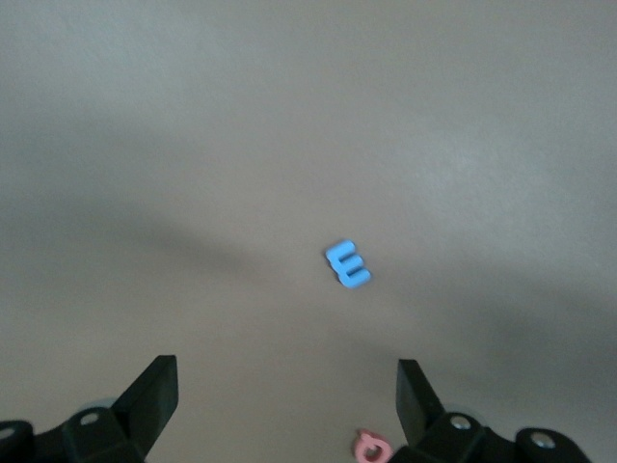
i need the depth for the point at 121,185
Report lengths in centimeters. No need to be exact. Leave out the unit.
29
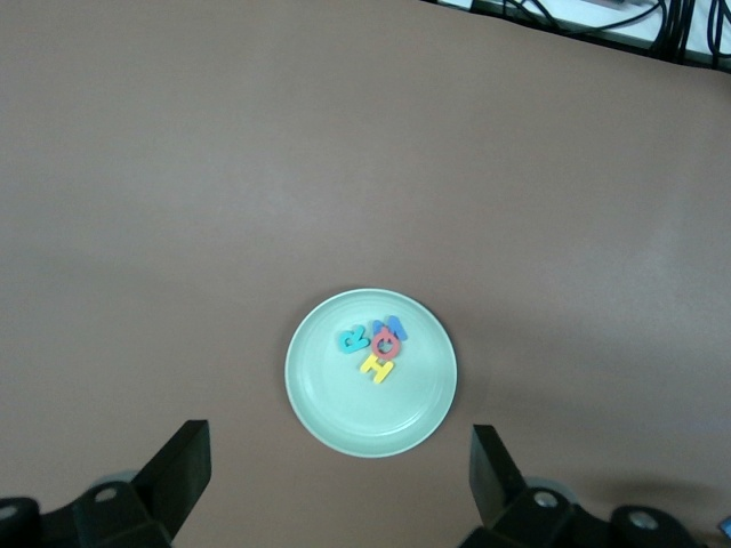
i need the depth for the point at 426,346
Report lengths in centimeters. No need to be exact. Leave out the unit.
53
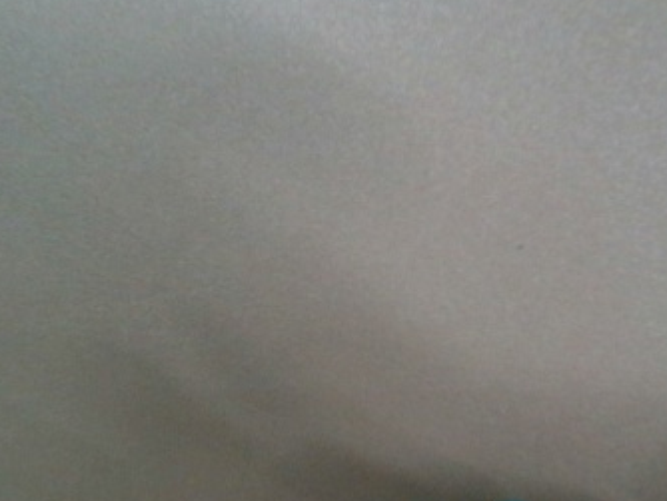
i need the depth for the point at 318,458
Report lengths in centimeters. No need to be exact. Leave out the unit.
16
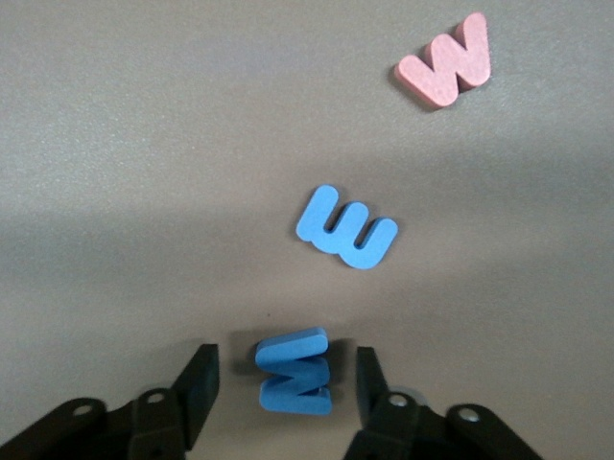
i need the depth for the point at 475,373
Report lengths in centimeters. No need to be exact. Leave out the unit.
17
